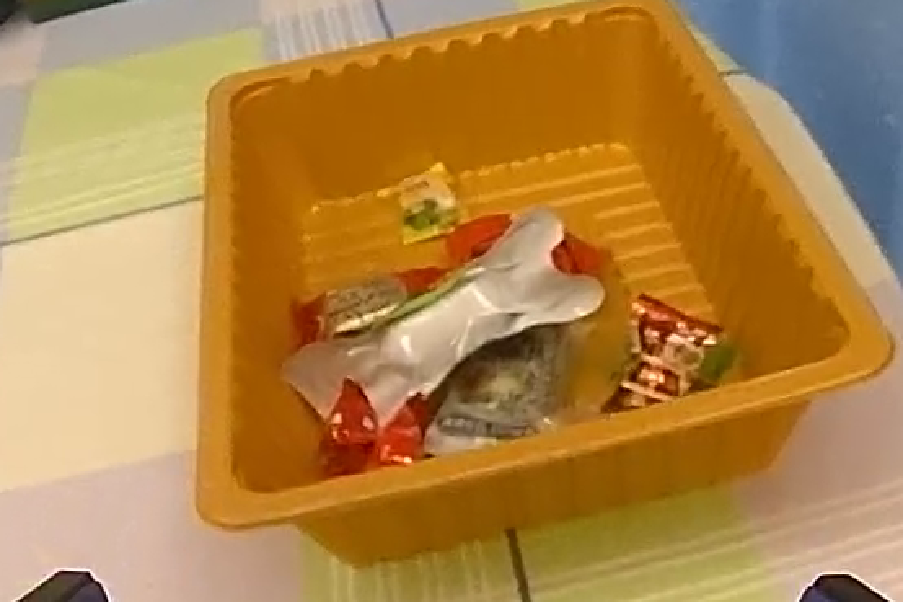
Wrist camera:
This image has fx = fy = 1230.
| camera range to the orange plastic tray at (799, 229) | 406 mm |
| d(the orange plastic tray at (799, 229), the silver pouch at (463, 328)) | 122 mm |
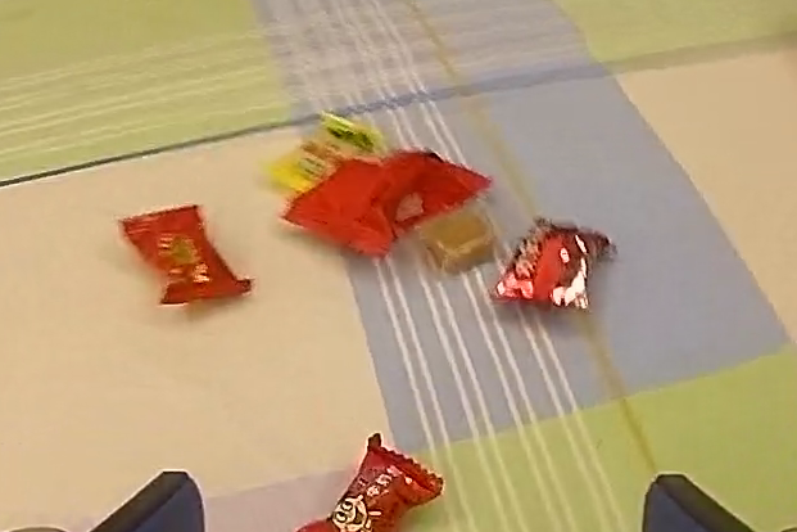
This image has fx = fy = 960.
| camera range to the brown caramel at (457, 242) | 350 mm |
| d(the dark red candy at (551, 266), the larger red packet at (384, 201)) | 64 mm |
